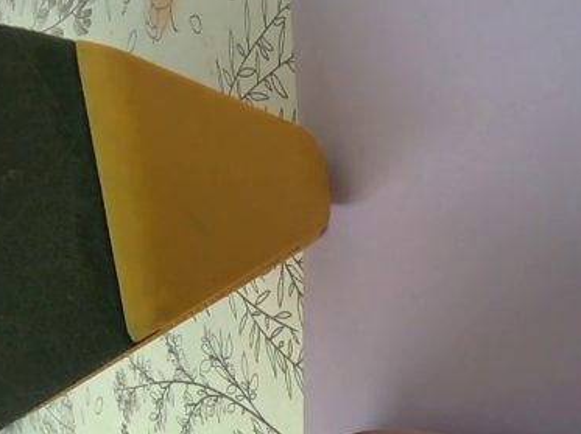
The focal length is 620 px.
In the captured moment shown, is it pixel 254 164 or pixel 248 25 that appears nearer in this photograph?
pixel 254 164

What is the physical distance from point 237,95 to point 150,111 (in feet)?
0.190

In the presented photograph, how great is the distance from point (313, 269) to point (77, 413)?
0.619ft

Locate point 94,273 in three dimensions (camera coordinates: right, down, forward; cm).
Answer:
(-2.2, 0.6, 7.0)

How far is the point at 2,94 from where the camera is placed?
0.228 ft

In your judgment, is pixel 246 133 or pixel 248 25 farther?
pixel 248 25

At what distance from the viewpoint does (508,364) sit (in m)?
0.075

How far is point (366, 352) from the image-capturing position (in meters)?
0.100

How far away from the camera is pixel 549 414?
0.232 feet

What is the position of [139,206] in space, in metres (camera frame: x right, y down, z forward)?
(-0.017, -0.001, 0.071)

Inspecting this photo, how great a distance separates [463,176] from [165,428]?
13.0 cm

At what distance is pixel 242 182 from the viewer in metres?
0.082

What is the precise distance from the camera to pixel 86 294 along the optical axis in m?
0.069

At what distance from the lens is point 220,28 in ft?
0.439

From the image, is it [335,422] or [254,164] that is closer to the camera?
[254,164]

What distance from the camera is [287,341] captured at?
12.0 cm

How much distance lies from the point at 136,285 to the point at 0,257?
0.048 feet

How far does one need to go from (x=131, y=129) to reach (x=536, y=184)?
4.7 cm

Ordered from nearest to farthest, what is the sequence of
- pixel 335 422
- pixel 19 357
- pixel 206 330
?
pixel 19 357
pixel 335 422
pixel 206 330

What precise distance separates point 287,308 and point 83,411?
0.165m

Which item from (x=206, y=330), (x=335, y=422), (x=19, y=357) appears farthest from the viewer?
(x=206, y=330)

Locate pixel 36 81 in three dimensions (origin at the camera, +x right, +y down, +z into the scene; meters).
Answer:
(-0.028, -0.015, 0.070)

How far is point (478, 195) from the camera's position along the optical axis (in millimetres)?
79
